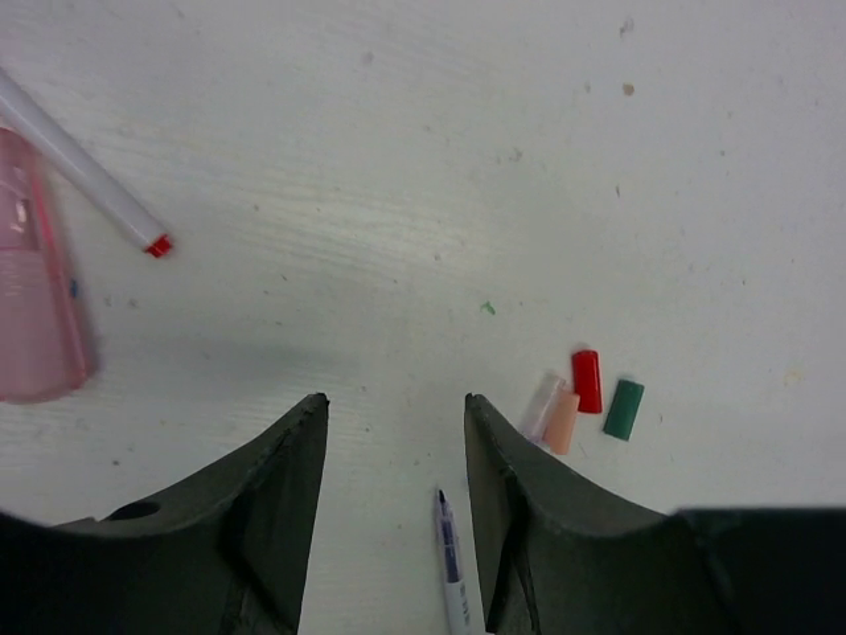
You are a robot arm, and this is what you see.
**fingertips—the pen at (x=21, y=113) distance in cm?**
15.0 centimeters

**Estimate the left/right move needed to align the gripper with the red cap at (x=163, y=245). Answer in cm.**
8.4 centimeters left

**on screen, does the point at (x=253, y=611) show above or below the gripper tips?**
below

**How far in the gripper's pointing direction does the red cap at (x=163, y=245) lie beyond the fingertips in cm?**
5.7 centimeters

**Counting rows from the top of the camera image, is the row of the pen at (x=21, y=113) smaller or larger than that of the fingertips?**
smaller

